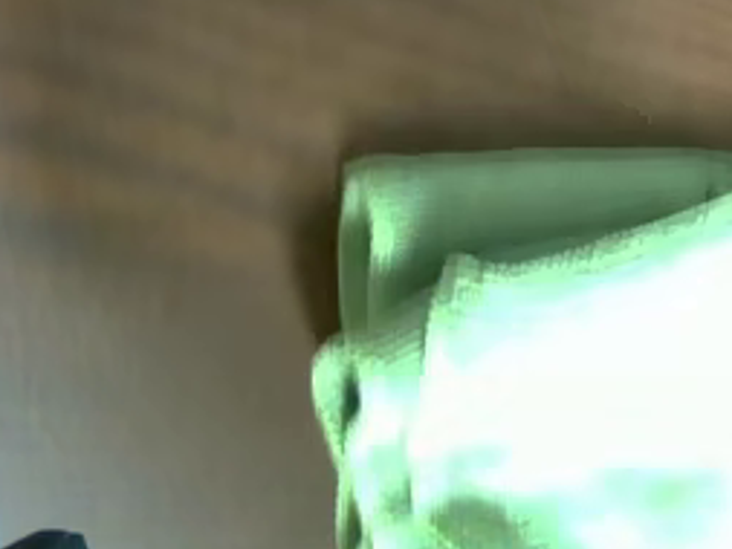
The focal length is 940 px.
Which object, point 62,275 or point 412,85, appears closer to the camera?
point 62,275

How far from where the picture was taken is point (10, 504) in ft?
0.731

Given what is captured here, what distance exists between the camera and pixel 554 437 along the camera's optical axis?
0.740ft

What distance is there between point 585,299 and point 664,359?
0.037 meters

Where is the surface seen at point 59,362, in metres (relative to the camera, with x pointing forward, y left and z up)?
(0.224, 0.067, -0.020)

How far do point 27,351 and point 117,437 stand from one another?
0.092 feet

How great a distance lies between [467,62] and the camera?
0.253 metres

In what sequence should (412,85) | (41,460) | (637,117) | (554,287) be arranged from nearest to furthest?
(554,287) → (41,460) → (412,85) → (637,117)

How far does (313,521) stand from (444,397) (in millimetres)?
66

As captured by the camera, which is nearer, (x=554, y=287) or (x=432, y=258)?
(x=554, y=287)

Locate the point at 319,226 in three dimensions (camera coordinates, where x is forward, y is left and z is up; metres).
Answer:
(0.243, 0.011, 0.012)

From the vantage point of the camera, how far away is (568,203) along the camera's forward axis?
0.248 m

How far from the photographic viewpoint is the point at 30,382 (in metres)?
0.222

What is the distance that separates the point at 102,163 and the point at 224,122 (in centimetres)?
2.9

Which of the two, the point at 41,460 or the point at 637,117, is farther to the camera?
the point at 637,117

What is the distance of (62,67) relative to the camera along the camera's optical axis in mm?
218

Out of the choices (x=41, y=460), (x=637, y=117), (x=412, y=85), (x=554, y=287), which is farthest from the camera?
(x=637, y=117)

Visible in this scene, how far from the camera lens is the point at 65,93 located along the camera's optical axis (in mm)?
219

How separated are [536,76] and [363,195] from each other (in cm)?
7.1

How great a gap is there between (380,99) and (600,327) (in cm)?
8.3

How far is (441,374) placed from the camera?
0.199 m

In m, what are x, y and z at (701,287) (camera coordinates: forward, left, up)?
(0.228, -0.085, -0.003)

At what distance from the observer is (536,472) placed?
0.228m
